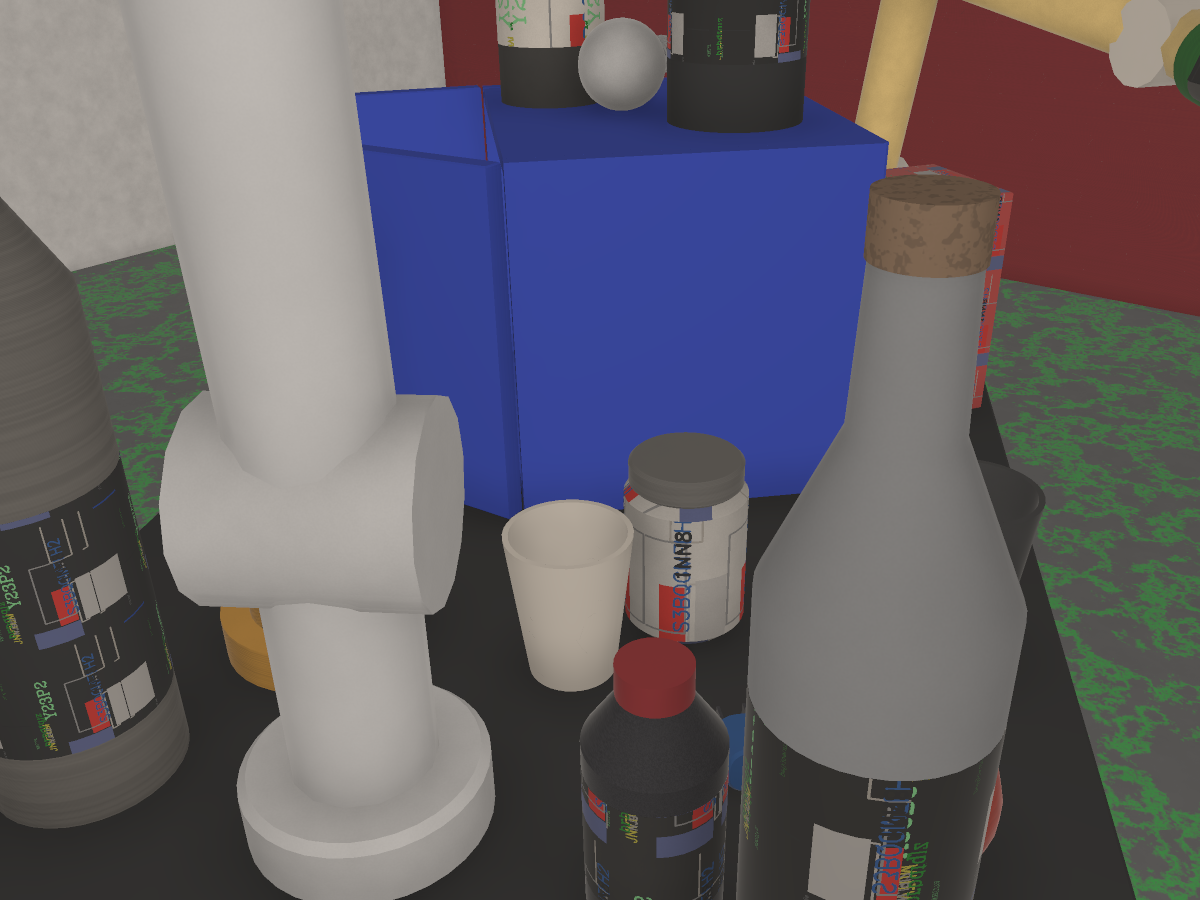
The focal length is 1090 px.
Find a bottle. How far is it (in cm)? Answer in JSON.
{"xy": [888, 594], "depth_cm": 27.8}
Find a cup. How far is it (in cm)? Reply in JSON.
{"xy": [573, 596], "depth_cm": 52.3}
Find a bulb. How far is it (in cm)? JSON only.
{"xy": [622, 63], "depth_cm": 70.8}
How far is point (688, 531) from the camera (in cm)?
55.3
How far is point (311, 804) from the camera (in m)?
0.447
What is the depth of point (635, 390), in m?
0.685
